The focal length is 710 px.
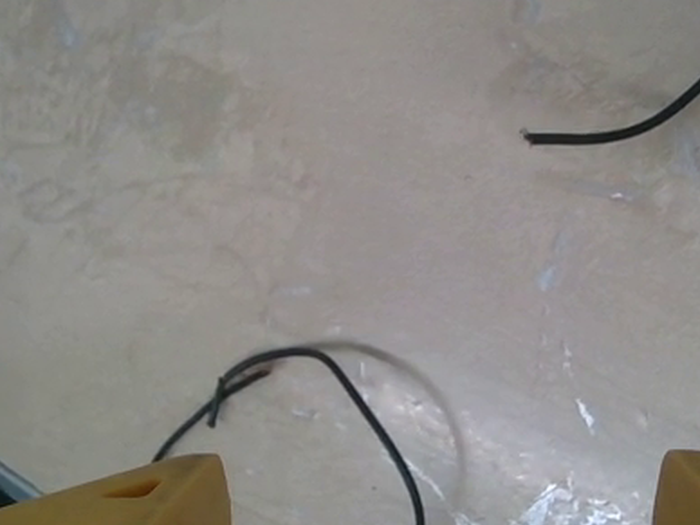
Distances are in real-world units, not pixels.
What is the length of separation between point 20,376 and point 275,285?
16.4 cm

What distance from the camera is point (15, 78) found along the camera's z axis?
0.36 m

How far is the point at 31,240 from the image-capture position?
0.36 metres

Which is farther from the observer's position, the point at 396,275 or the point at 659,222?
the point at 396,275

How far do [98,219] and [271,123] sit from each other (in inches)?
4.12

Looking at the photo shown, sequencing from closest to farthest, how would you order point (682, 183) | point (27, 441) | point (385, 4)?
point (682, 183), point (385, 4), point (27, 441)

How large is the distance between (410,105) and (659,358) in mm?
118

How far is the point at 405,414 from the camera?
254 mm

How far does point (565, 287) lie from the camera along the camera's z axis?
220mm

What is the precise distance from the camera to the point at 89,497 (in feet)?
0.27

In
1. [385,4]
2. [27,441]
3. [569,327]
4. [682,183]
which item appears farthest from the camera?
[27,441]

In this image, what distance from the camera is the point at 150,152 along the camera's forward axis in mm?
315

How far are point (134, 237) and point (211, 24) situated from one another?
9.8 cm

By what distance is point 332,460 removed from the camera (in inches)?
10.72

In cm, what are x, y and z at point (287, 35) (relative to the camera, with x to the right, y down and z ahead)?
(-2.4, -8.7, 27.3)

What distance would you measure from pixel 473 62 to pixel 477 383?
0.355 ft

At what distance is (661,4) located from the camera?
0.20 metres

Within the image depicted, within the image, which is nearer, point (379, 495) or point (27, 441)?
point (379, 495)

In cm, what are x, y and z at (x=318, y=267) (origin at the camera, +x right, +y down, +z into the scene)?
(-1.1, 0.2, 27.1)

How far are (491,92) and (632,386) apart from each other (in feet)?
0.34

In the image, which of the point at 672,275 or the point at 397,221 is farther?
the point at 397,221

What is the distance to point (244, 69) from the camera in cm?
28.5

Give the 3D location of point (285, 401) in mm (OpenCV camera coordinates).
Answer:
(-24, 53, 283)
